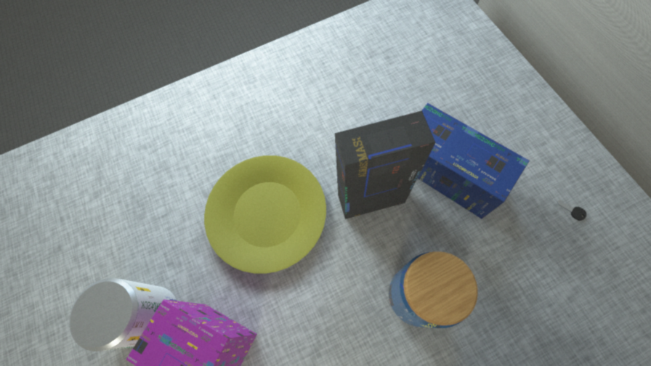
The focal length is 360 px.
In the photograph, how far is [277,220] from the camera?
51.7 cm

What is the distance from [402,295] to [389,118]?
0.989 feet

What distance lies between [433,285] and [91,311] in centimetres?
35.9

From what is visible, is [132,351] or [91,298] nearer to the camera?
[132,351]

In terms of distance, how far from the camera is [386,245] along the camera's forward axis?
1.643 ft

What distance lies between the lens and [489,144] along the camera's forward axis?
46.2 centimetres

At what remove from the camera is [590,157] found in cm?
53.2

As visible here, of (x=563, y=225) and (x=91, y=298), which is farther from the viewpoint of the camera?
(x=563, y=225)

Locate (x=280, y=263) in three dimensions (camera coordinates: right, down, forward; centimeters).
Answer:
(-6.1, 10.8, 48.3)

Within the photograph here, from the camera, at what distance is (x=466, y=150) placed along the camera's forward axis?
0.46 m

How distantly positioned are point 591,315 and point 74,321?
0.61 m

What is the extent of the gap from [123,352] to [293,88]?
45.5cm

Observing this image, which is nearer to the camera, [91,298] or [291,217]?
[91,298]

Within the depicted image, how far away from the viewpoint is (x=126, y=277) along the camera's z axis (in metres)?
0.50

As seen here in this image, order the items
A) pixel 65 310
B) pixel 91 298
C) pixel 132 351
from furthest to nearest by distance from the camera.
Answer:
pixel 65 310 → pixel 91 298 → pixel 132 351

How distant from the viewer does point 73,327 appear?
0.38 m

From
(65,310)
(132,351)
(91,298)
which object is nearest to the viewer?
(132,351)

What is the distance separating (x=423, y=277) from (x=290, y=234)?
0.699 ft

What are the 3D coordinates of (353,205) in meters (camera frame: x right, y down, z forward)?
(0.036, 0.030, 0.466)

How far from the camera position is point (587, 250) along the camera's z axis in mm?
484

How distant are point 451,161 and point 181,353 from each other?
1.229 ft

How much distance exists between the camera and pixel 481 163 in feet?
1.49

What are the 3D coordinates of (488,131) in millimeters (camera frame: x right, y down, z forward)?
(254, -81, 557)
